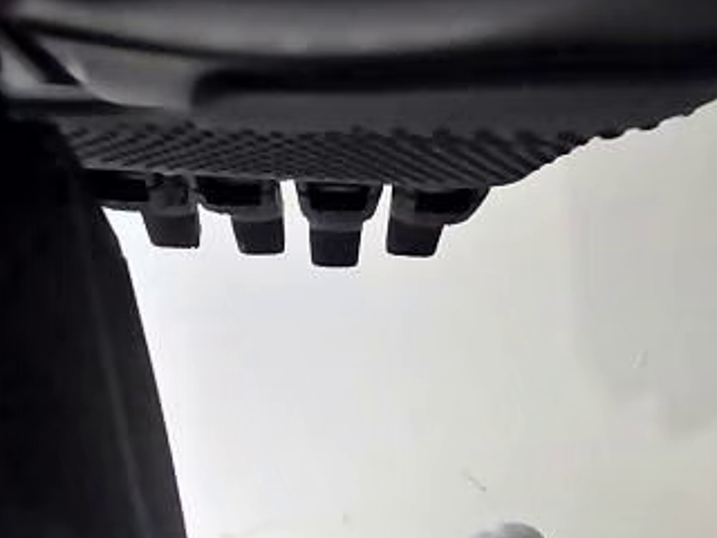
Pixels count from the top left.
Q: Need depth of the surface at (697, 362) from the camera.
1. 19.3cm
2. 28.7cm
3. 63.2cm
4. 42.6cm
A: 3.
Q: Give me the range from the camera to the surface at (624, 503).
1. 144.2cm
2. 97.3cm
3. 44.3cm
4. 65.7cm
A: 4.
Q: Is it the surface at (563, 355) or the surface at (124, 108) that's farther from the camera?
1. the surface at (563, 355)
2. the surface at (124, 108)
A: 1.
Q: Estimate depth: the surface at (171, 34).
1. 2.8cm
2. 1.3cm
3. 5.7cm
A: 3.
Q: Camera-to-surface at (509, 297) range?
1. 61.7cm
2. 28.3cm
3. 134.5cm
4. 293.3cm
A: 1.
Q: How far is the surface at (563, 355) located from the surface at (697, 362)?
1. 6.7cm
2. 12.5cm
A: 2.
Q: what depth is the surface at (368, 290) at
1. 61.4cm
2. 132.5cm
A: 1.
